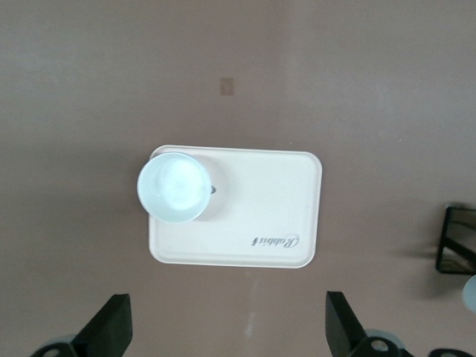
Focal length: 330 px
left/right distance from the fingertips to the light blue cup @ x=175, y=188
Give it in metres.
left: 0.123 metres

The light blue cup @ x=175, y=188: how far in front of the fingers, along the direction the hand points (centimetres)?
41.7 centimetres

